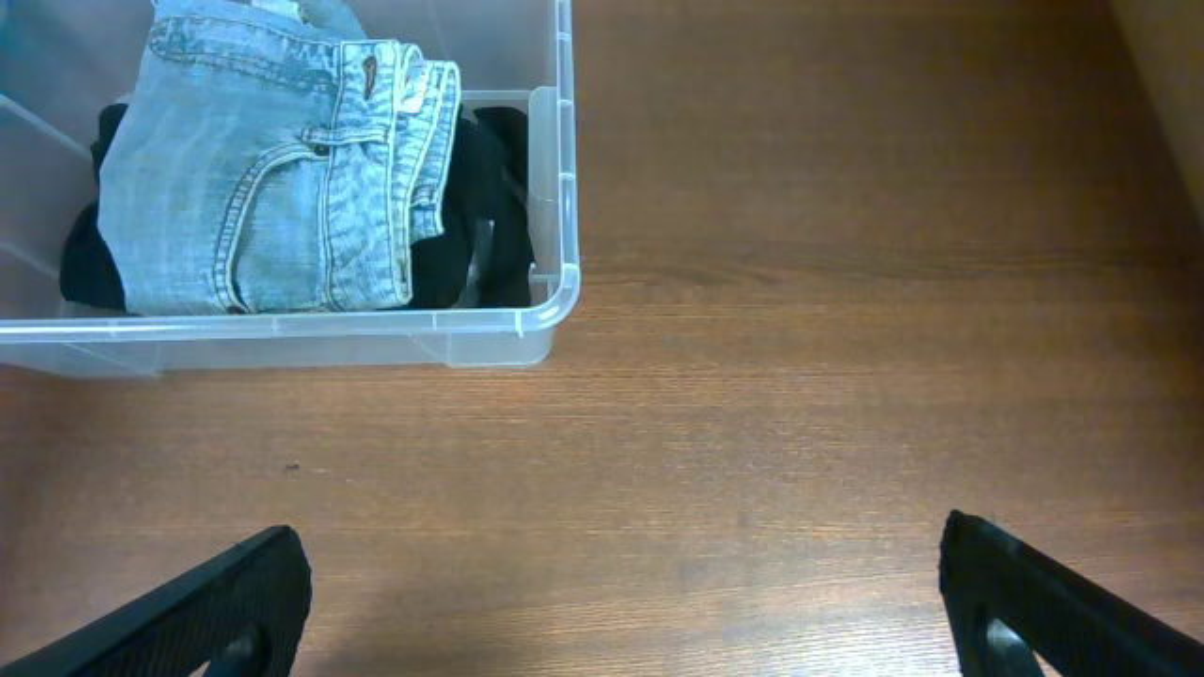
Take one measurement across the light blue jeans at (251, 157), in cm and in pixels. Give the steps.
Physical size ≈ 19.9 cm
Edge pixels: (106, 157), (448, 157)
Size in the image = 448 − 106 = 342 px
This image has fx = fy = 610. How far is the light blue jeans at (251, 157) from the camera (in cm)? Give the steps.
Distance from the camera = focal length × physical size / size in the image = 610 × 19.9 / 342 = 35.5 cm
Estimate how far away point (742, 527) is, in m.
0.412
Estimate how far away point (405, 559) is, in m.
0.396
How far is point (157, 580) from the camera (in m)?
0.387
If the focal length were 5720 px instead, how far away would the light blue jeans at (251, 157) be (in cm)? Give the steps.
Distance from the camera = focal length × physical size / size in the image = 5720 × 19.9 / 342 = 332.8 cm
